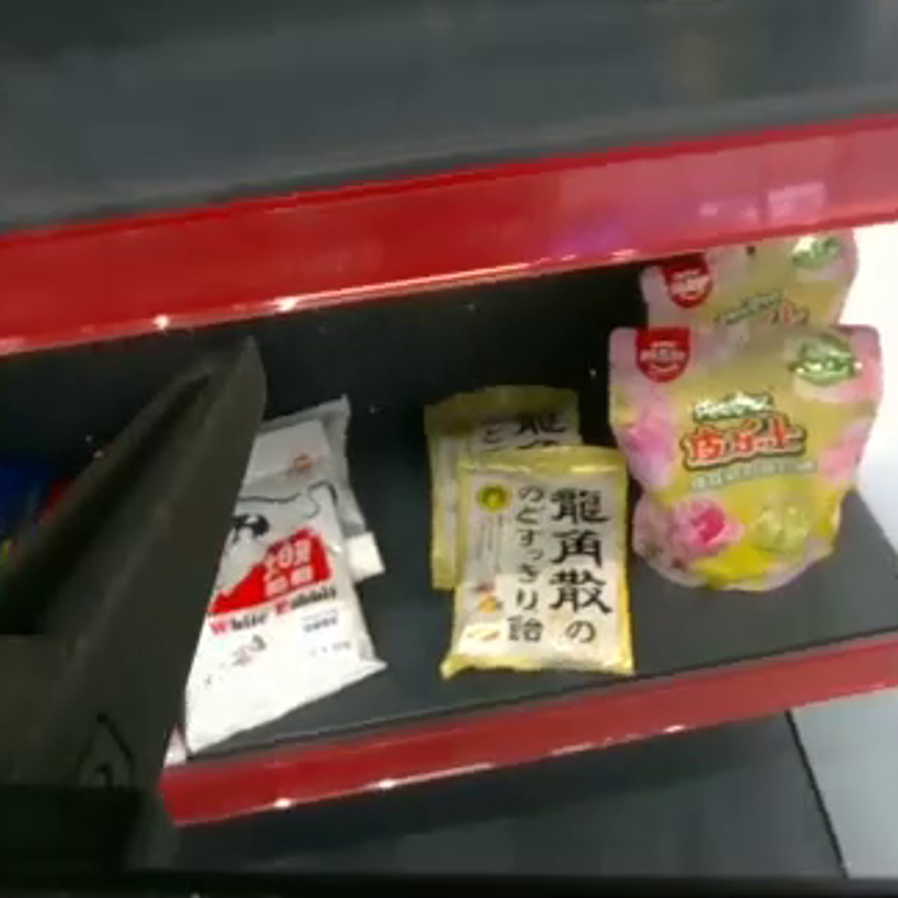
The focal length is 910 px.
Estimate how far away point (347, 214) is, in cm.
31.3
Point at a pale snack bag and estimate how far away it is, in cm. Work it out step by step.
Position in the image: (544, 619)
Opposite edges: (462, 561), (626, 559)
Size in pixels = sqrt((626 - 462)^2 + (561 - 559)^2) = 164 px
Physical size: about 12.2 cm
Distance = focal length * physical size / size in pixels = 910 * 12.2 / 164 = 67.7 cm
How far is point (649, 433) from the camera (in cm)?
61.0
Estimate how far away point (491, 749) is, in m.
0.64
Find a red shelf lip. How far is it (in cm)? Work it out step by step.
Position in the image: (56, 286)
Opposite edges: (405, 180), (421, 290)
Size in pixels = sqrt((421 - 405)^2 + (290 - 180)^2) = 111 px
Physical size: about 3.9 cm
Distance = focal length * physical size / size in pixels = 910 * 3.9 / 111 = 32.0 cm
